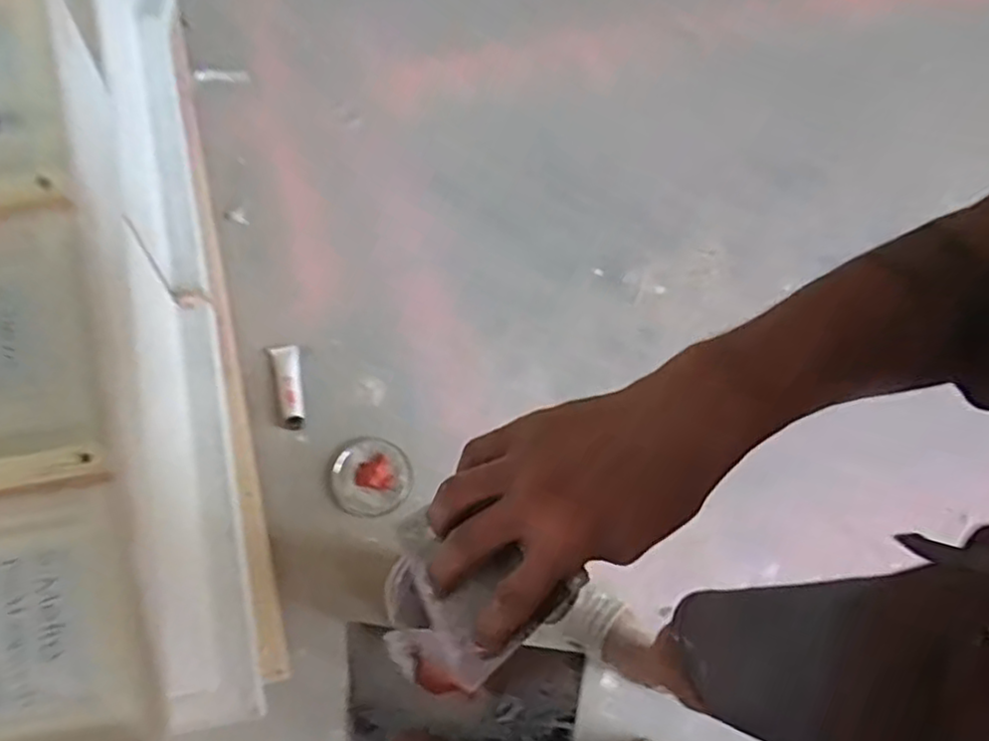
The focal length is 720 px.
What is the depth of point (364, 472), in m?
1.362
